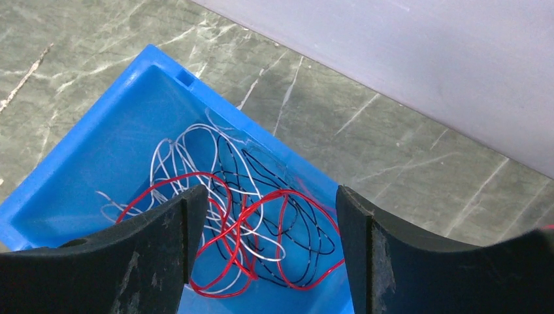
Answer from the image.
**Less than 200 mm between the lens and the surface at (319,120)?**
Nope

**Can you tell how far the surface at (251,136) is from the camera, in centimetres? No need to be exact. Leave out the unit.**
18

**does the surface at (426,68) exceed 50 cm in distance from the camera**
Nope

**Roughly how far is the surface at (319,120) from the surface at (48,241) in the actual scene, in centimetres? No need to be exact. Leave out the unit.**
24

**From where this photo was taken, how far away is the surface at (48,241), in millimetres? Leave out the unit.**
183

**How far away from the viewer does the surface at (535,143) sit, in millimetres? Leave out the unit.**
264

